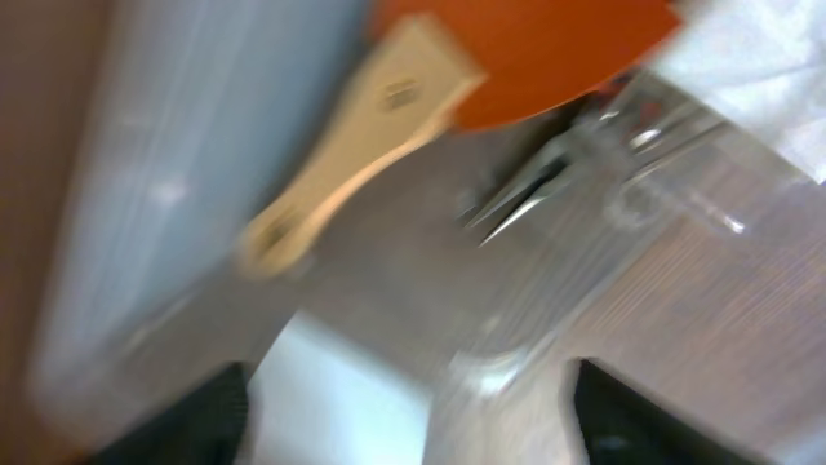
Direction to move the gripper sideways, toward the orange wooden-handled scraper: right.
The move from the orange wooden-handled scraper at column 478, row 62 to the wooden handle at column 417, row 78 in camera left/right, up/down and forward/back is 2.1 cm left, 0.3 cm down and 0.7 cm forward.
